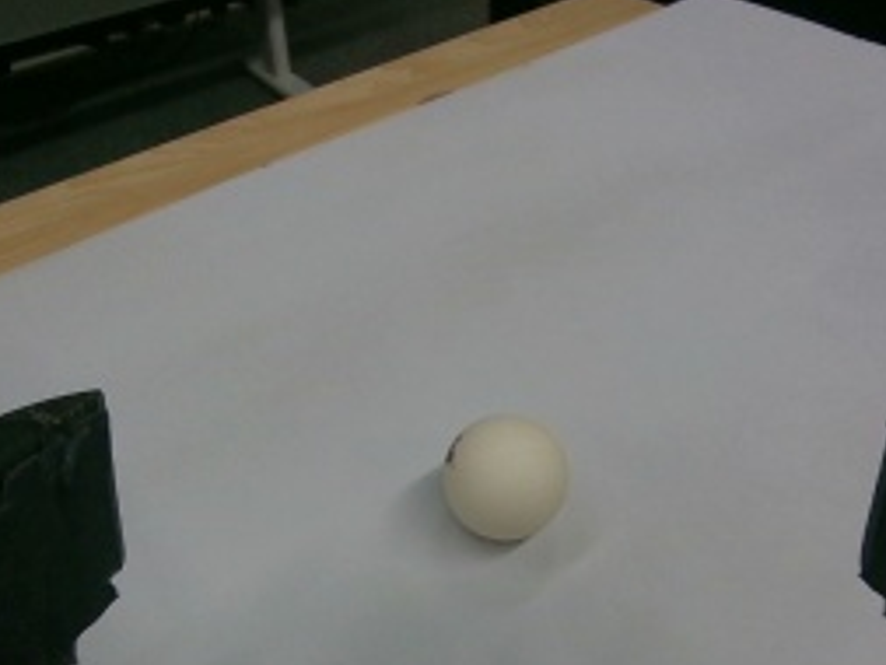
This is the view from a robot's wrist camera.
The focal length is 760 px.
The breadth of the ball is about 4.0 centimetres.
The range from the camera to the ball is 22.8 centimetres.
